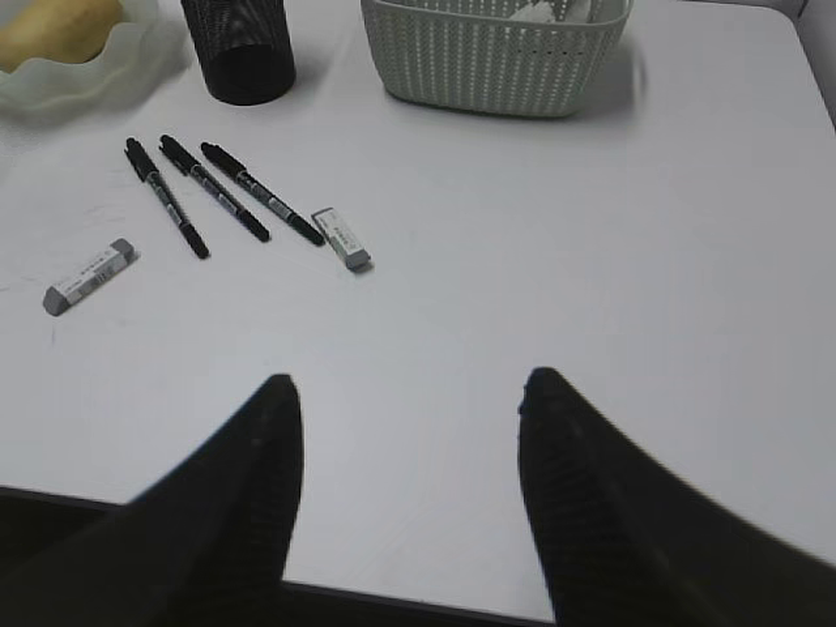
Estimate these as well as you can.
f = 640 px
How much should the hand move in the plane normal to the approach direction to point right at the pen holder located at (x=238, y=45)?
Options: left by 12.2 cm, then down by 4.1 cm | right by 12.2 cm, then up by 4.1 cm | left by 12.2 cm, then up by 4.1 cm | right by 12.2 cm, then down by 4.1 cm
left by 12.2 cm, then up by 4.1 cm

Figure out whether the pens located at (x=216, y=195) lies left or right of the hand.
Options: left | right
left

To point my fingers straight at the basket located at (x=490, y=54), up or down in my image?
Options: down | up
up

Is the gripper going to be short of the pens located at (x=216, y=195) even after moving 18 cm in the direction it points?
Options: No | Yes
Yes

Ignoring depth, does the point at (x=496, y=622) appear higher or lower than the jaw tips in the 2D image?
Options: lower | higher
lower

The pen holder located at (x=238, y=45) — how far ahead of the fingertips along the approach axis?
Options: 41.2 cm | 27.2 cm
41.2 cm

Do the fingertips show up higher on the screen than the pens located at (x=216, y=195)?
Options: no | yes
no

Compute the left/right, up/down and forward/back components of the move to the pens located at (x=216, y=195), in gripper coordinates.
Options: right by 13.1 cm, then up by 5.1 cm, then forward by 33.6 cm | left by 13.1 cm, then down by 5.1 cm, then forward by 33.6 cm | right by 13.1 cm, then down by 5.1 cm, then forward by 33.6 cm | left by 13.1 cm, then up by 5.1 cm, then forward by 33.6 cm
left by 13.1 cm, then down by 5.1 cm, then forward by 33.6 cm

